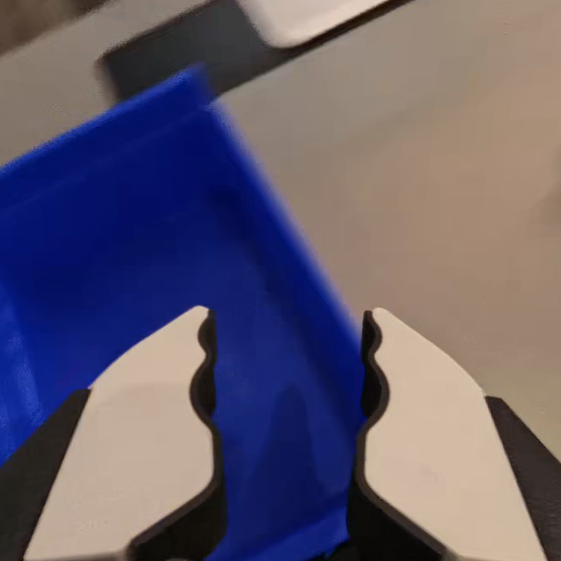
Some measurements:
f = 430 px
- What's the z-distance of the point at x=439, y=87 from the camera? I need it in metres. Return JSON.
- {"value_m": 0.387}
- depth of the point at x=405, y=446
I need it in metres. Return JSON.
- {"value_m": 0.076}
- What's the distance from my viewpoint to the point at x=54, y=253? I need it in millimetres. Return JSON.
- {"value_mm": 356}
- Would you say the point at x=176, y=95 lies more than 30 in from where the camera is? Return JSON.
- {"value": false}
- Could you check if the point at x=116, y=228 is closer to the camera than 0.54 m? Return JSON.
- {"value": true}
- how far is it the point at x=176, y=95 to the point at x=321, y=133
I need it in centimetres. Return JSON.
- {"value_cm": 13.5}
